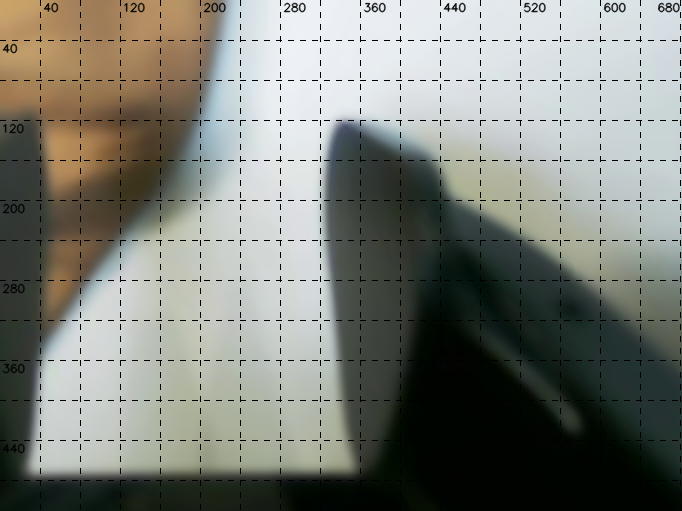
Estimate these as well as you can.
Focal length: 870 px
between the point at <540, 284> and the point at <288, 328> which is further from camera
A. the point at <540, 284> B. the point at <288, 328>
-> B. the point at <288, 328>
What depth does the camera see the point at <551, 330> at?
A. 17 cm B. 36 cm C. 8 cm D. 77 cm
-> C. 8 cm
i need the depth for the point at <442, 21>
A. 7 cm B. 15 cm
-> B. 15 cm
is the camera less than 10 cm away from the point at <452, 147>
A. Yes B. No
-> B. No
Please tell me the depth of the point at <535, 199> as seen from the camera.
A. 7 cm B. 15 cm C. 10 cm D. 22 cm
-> B. 15 cm
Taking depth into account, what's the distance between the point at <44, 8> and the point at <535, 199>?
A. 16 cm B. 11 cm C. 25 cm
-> B. 11 cm
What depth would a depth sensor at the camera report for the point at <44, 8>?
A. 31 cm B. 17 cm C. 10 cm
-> B. 17 cm
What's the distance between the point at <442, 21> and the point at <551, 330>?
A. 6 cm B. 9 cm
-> B. 9 cm
